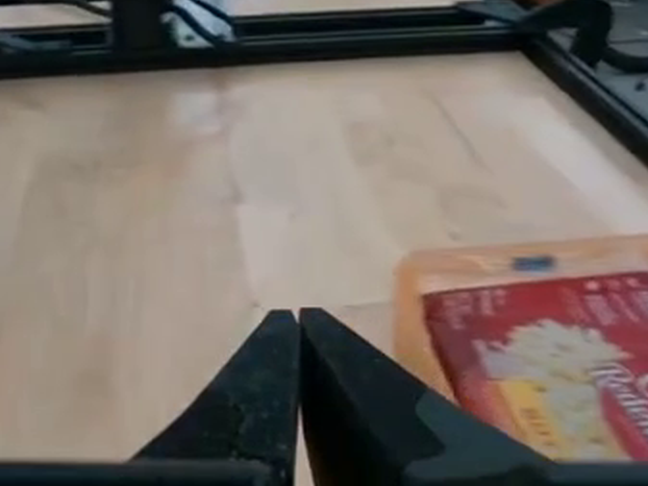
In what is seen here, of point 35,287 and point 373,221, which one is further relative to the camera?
point 373,221

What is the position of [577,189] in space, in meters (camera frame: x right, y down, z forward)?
(0.172, -0.038, 0.455)

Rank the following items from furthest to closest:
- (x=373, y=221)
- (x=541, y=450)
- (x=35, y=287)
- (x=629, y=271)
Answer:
(x=373, y=221), (x=35, y=287), (x=629, y=271), (x=541, y=450)

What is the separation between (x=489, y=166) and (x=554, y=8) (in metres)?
0.232

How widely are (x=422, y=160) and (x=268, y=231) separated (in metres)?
0.141

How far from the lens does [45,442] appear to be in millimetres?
267

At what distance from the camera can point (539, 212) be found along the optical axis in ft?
1.413

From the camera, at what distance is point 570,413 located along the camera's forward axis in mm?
234

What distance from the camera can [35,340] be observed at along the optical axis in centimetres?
30.9

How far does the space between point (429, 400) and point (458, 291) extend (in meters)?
0.210

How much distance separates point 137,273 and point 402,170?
20.6 centimetres

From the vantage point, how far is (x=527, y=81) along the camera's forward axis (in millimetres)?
576

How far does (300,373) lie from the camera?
8.7 centimetres

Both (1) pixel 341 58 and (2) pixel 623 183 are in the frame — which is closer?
(2) pixel 623 183

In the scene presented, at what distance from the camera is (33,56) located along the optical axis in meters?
0.511

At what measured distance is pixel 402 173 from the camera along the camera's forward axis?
45.3 cm

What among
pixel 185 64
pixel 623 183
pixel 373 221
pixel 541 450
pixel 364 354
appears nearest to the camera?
pixel 364 354

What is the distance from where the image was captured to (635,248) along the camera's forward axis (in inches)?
12.08

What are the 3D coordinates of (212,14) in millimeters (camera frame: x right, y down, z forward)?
(-107, -217, 574)

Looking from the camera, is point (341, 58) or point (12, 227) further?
point (341, 58)

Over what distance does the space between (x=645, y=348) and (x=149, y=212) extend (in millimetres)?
280

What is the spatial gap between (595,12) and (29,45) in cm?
52.2

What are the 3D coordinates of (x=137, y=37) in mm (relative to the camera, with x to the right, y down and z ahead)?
(-167, -184, 532)
